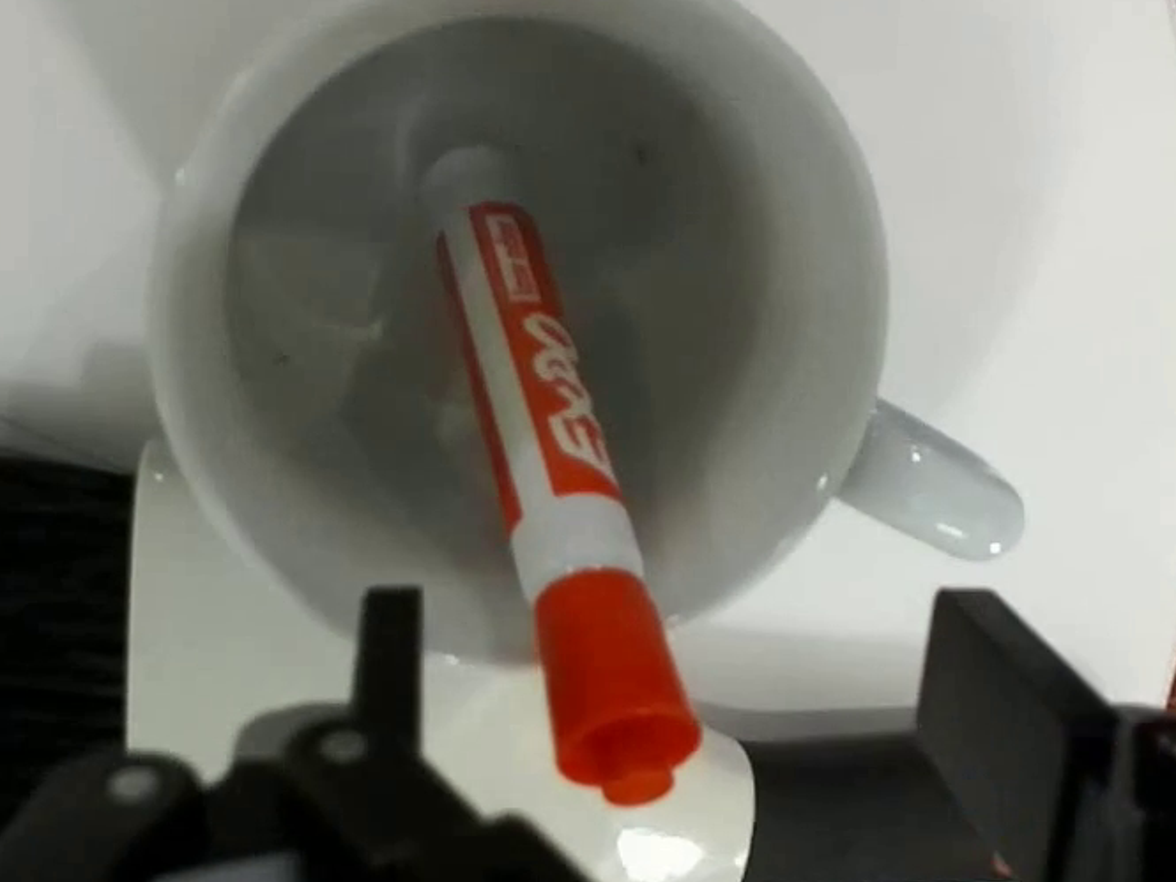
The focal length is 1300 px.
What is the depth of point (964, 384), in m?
0.274
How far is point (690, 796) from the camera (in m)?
0.286
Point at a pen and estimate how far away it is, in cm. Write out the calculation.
Position in the image: (536, 389)
Endpoints: (497, 489), (612, 461)
Size in the image = √((612 − 497)² + (489 − 461)²) = 118 px
True size ≈ 1.7 cm
Depth = focal length × true size / size in the image = 1300 × 1.7 / 118 = 18.7 cm
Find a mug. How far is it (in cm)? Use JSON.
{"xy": [832, 281], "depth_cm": 17.6}
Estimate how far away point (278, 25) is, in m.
0.226
